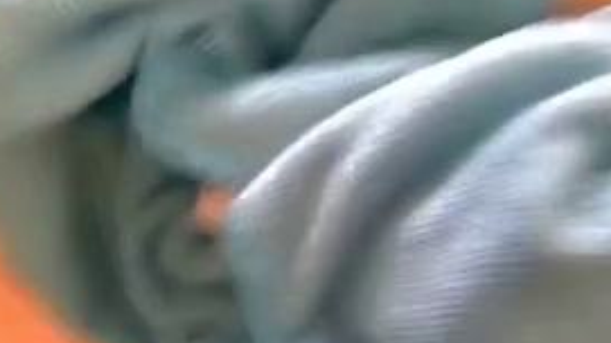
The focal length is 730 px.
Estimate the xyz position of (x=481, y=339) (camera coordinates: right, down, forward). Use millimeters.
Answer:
(34, 32, 135)

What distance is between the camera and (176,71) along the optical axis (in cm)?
17.2

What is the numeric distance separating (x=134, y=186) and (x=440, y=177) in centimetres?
7.8

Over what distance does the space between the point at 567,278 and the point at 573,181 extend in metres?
0.019

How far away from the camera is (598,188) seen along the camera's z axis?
0.443 feet

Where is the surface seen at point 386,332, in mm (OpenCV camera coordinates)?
(16, 32, 144)

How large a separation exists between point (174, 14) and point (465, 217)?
0.255ft

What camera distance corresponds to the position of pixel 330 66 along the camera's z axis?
0.179m

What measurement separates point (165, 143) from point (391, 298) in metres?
0.064

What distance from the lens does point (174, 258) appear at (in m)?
0.185

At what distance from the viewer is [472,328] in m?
0.135

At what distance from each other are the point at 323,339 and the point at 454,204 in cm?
4.1

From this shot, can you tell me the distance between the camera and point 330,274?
0.495 ft

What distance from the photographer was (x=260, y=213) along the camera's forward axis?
0.154 m

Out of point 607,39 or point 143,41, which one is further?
point 143,41

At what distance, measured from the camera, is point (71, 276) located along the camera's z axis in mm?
189

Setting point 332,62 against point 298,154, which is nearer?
point 298,154

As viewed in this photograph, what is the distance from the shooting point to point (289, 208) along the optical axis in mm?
153

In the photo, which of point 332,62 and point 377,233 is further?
point 332,62

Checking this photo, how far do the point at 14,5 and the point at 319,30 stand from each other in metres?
0.064

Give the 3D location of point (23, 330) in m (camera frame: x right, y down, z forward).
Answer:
(-0.108, 0.063, 0.299)
